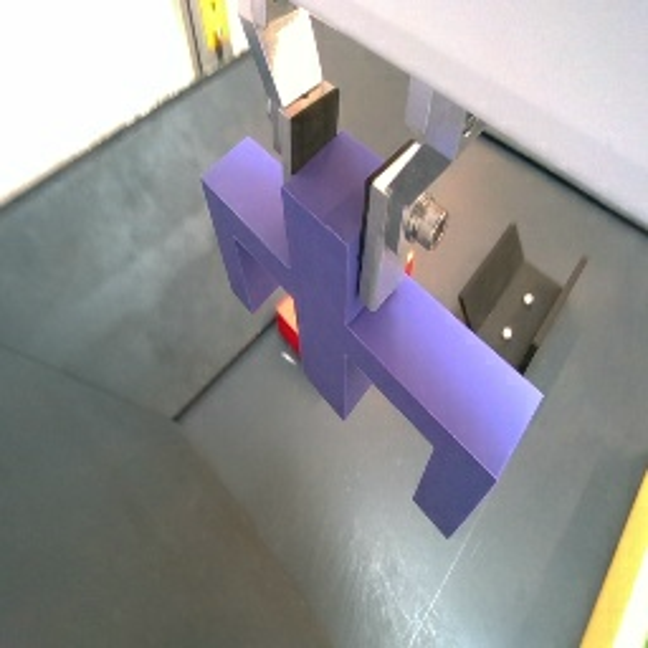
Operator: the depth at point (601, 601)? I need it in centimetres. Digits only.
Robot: 31.4
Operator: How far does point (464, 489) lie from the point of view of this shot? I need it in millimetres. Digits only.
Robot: 159
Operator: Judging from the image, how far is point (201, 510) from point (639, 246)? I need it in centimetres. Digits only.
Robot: 56.8
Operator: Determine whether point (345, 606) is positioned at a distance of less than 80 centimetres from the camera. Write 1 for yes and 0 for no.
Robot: 1
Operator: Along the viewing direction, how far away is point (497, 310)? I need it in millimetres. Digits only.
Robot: 455
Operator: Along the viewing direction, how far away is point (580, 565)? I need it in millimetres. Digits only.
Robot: 335
